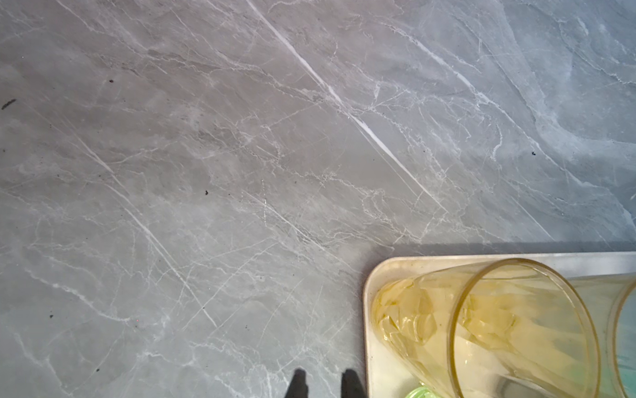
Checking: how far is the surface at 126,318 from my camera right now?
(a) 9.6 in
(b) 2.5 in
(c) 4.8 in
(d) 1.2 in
a
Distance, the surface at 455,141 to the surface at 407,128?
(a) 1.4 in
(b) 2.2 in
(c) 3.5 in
b
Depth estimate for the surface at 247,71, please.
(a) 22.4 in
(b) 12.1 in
b
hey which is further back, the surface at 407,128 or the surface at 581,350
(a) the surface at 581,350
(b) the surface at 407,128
b
